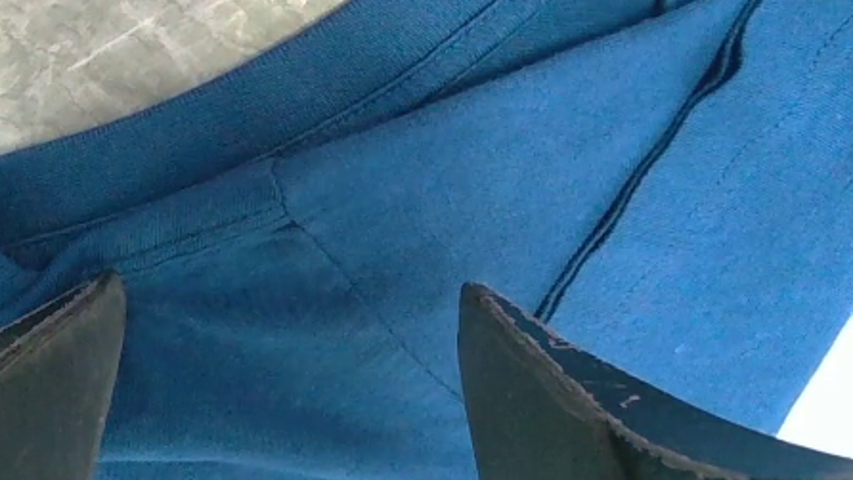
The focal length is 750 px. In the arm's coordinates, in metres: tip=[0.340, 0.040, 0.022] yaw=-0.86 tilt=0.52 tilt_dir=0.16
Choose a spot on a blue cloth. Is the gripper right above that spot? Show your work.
Blue cloth: at (632, 98)
Where the gripper would land: (274, 269)
Error right in the picture ≈ 0.077 m
Error up in the picture ≈ 0.034 m
Picture right, in the arm's axes = (cos(yaw), sin(yaw)) = (cos(-0.86), sin(-0.86)) = (0.652, -0.758)
Picture up, in the arm's axes = (-sin(yaw), cos(yaw)) = (0.758, 0.652)
Move = error right · picture right + error up · picture up = 0.077 · (0.652, -0.758) + 0.034 · (0.758, 0.652) = (0.076, -0.036) m
Target = tip + move = (0.340, 0.040) + (0.076, -0.036) = (0.416, 0.004) m
Length of the move = √(0.076² + (-0.036)²) = 0.084 m
Lined up (within 0.02 m)? 0.084 ≥ 0.02, so no
